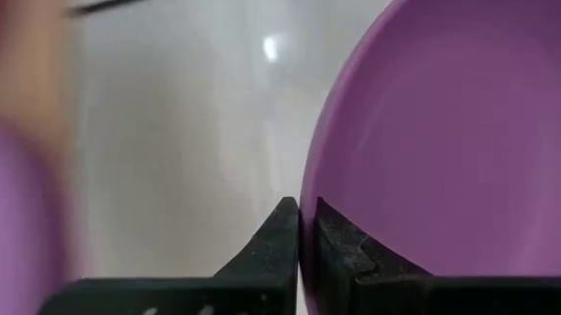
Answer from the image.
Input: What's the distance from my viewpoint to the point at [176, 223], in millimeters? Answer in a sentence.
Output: Measured from the camera, the point at [176, 223] is 334 millimetres away.
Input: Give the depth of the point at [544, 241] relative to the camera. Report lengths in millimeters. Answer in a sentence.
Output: In this image, the depth of the point at [544, 241] is roughly 170 millimetres.
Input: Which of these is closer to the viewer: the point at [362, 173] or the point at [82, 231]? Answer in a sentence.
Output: Weighing the point at [362, 173] against the point at [82, 231] for camera distance, the nearer is the point at [362, 173].
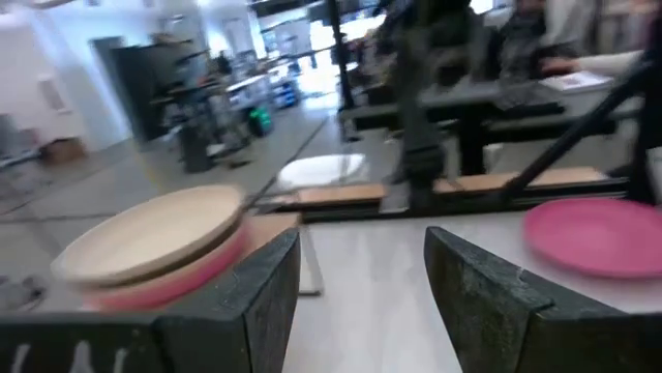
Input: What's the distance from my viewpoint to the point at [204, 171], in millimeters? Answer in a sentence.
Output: Measured from the camera, the point at [204, 171] is 3764 millimetres away.
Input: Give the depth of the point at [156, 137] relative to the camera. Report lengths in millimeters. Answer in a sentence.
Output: In this image, the depth of the point at [156, 137] is roughly 5085 millimetres.
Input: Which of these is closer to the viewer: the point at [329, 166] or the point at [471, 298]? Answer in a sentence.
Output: Weighing the point at [329, 166] against the point at [471, 298] for camera distance, the nearer is the point at [471, 298].
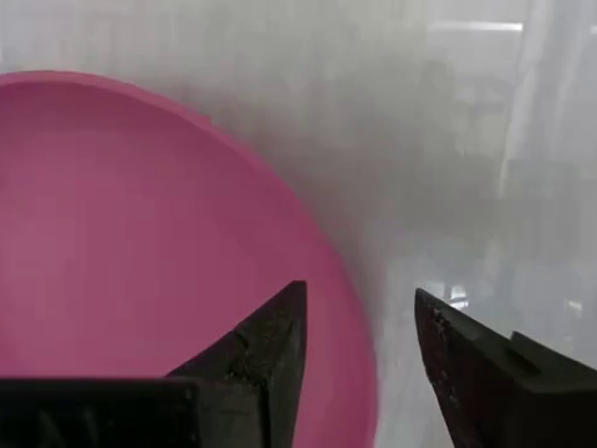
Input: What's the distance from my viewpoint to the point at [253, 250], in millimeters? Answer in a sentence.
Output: Measured from the camera, the point at [253, 250] is 130 millimetres away.
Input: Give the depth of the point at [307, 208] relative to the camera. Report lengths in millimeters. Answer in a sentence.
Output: In this image, the depth of the point at [307, 208] is roughly 122 millimetres.
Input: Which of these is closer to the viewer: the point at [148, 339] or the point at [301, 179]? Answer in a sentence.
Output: Weighing the point at [148, 339] against the point at [301, 179] for camera distance, the nearer is the point at [301, 179].
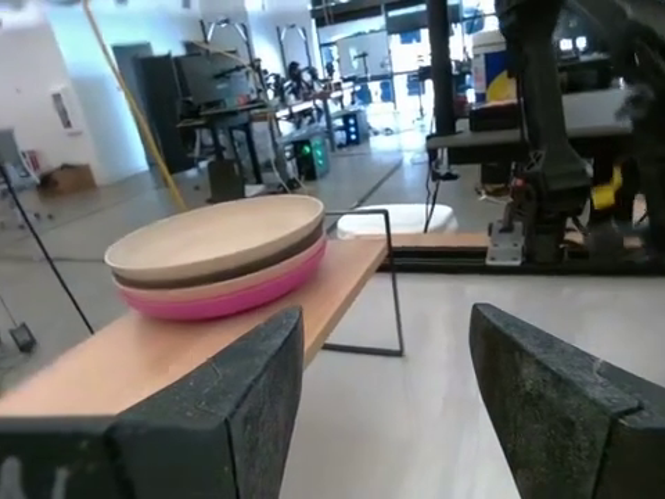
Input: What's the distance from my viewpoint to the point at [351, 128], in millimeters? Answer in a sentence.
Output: Measured from the camera, the point at [351, 128] is 4740 millimetres away.
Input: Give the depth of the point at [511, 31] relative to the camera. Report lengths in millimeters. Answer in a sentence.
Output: In this image, the depth of the point at [511, 31] is roughly 592 millimetres.
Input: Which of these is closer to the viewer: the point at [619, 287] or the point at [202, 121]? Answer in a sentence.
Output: Weighing the point at [619, 287] against the point at [202, 121] for camera distance, the nearer is the point at [619, 287].
